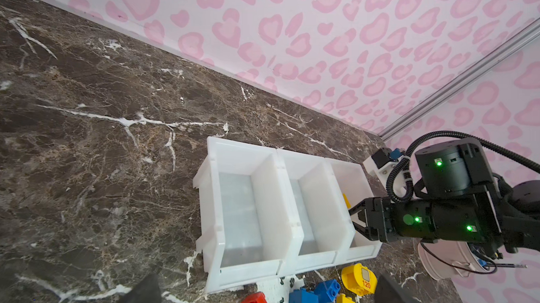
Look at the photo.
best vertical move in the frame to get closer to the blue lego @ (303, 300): down
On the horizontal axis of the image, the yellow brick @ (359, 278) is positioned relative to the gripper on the right.
